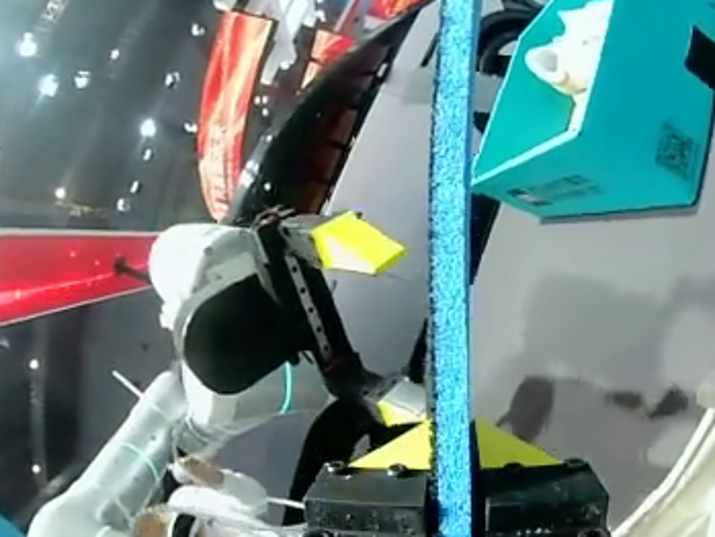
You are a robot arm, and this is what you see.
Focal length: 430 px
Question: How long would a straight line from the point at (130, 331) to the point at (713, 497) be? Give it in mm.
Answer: approx 6964 mm

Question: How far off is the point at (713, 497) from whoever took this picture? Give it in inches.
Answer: Its depth is about 5.8 in.

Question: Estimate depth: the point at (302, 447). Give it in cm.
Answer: It's 261.6 cm away.

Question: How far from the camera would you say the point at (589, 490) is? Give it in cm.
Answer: It's about 6.9 cm away.

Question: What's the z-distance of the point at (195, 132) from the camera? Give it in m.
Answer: About 5.980 m from the camera.

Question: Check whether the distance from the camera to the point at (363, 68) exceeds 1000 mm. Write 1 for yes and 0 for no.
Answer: 1

